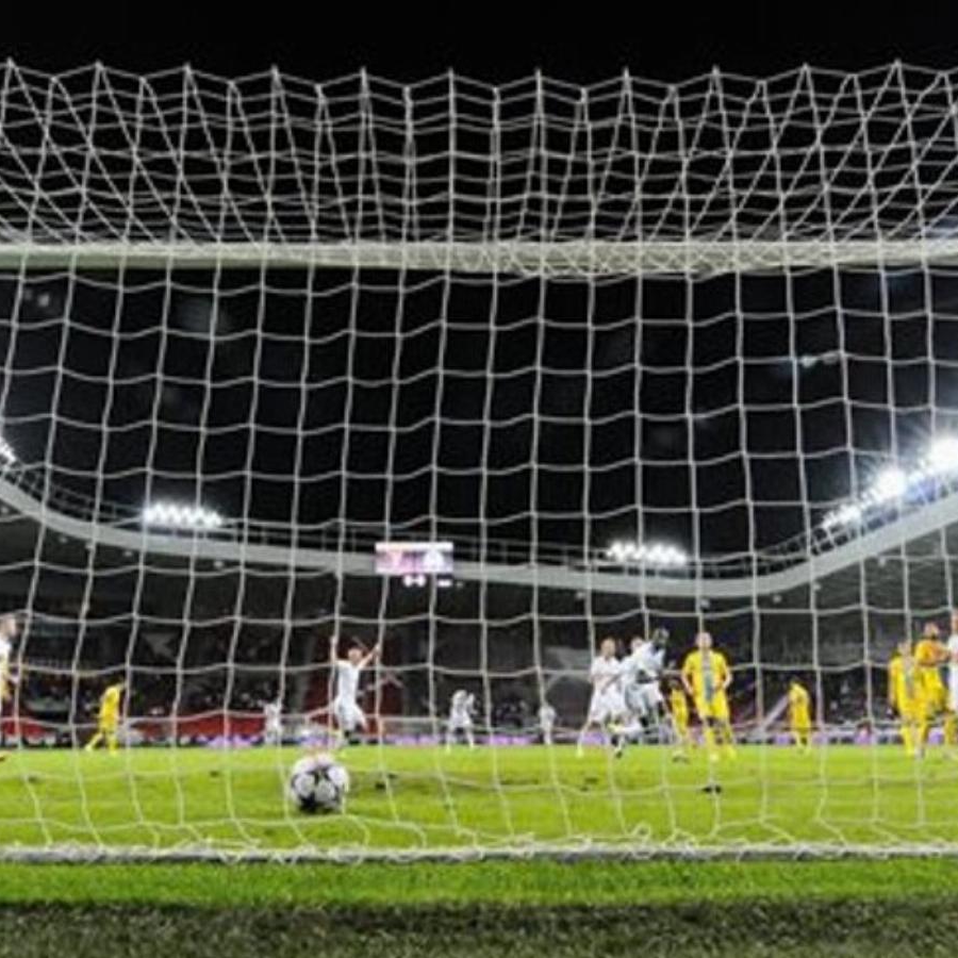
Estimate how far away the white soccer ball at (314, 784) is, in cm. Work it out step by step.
Opposite edges: (287, 784), (350, 784)
True size ≈ 31.0 cm
Size in pixels = 350 − 287 = 63 px
Focal length ≈ 1040 px
Depth = focal length × true size / size in pixels = 1040 × 31.0 / 63 = 511.7 cm
